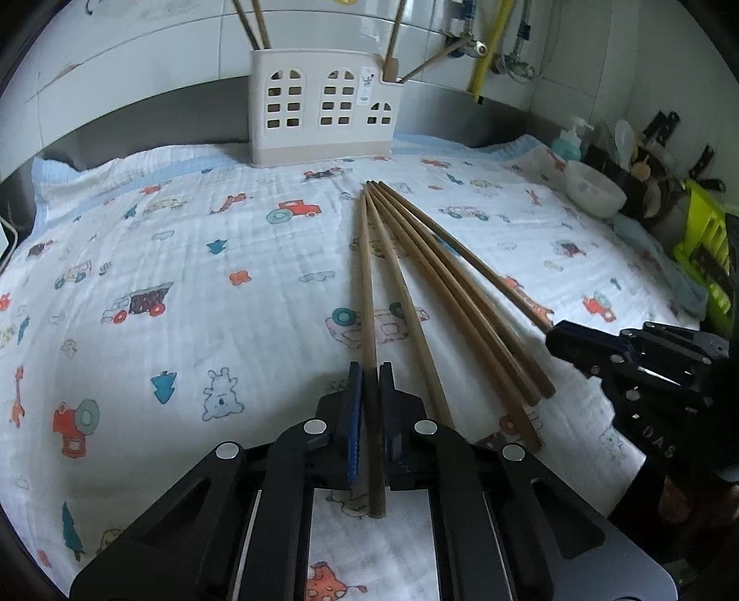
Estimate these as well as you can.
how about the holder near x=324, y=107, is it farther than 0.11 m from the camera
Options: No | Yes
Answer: Yes
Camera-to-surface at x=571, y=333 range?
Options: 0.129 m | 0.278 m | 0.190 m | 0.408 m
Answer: 0.129 m
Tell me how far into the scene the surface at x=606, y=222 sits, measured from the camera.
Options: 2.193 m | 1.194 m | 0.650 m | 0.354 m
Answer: 0.354 m
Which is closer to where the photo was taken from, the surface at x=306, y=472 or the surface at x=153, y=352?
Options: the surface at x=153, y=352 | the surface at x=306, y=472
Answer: the surface at x=306, y=472
